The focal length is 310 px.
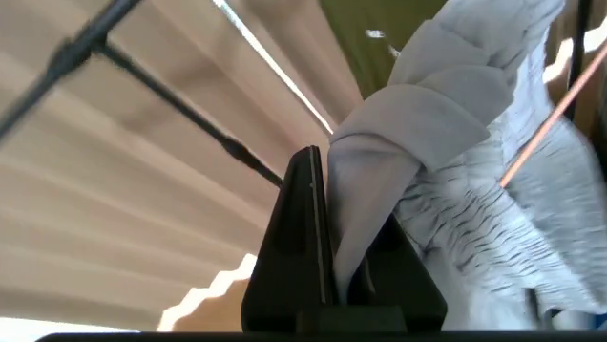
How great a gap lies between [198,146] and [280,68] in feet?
0.983

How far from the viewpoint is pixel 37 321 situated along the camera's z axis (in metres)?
1.220

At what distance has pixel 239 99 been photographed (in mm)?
791

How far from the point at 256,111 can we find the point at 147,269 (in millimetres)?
826

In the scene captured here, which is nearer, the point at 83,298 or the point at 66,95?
the point at 66,95

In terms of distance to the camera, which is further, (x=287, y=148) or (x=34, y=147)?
(x=287, y=148)

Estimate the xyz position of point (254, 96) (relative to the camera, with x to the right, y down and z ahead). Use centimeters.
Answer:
(-12.6, -19.2, 79.6)

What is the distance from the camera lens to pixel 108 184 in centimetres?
85.1

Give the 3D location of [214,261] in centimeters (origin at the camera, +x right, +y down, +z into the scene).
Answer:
(-38.1, 38.2, 132.3)

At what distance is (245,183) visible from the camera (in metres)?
1.014

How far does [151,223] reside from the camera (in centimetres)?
101.8

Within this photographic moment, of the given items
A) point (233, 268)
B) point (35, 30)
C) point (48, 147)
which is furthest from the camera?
point (233, 268)

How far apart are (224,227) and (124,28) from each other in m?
0.752

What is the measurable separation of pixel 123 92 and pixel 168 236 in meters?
0.591

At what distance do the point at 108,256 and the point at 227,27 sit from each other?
2.958ft

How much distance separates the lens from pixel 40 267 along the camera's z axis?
1008 millimetres

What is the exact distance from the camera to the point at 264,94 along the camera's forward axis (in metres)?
0.801

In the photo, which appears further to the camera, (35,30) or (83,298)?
(83,298)

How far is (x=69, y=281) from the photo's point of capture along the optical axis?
1112 millimetres

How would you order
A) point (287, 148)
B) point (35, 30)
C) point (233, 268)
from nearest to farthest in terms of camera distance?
point (35, 30) → point (287, 148) → point (233, 268)

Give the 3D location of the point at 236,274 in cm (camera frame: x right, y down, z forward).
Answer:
(-31.7, 48.4, 145.9)

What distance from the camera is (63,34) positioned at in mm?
574

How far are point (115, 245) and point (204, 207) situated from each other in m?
0.333
